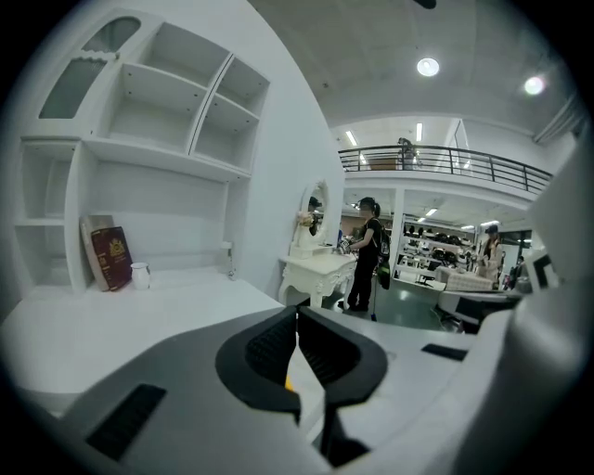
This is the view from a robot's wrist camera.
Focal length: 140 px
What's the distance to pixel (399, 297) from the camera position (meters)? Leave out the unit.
2.41

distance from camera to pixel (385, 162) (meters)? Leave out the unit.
3.47

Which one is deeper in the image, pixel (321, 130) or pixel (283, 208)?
pixel (321, 130)

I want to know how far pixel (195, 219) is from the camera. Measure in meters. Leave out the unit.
0.67

